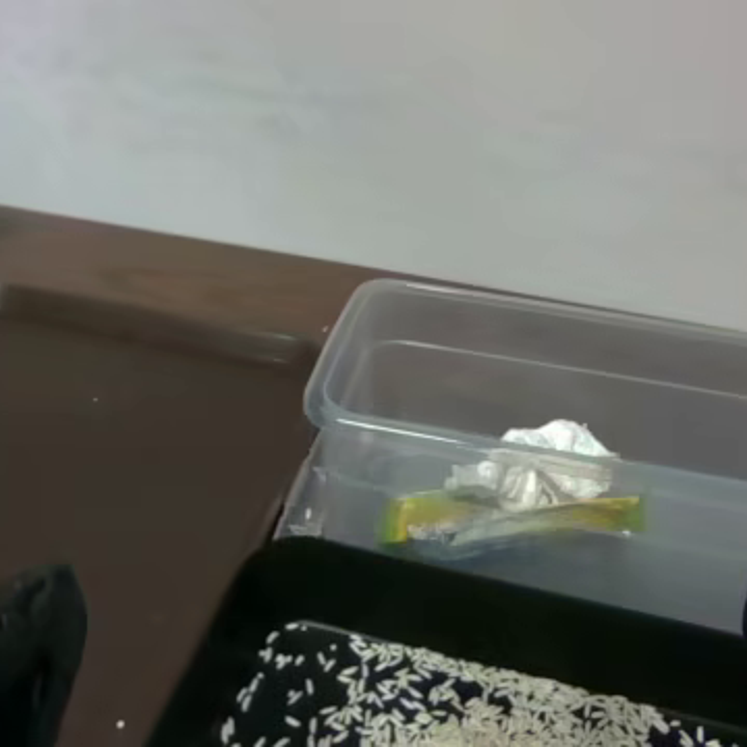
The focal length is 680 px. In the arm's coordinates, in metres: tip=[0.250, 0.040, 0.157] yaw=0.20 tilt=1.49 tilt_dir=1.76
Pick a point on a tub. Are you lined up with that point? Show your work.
Tub: at (679, 374)
Going straight down, the gripper lands: below the image
Offset right in the image ≈ 0.149 m
Offset up in the image ≈ 0.234 m
Image right, in the arm's axes = (cos(yaw), sin(yaw)) = (cos(0.20), sin(0.20)) = (0.980, 0.199)
Image up, in the arm's axes = (-sin(yaw), cos(yaw)) = (-0.199, 0.980)
Move = offset right × image right + offset up × image up = 0.149 × (0.980, 0.199) + 0.234 × (-0.199, 0.980) = (0.099, 0.259) m
New position = tip + move = (0.250, 0.040) + (0.099, 0.259) = (0.349, 0.299) m
Distance to move = √(0.099² + 0.259²) = 0.277 m
Lined up (within 0.02 m)? 0.277 ≥ 0.02, so no
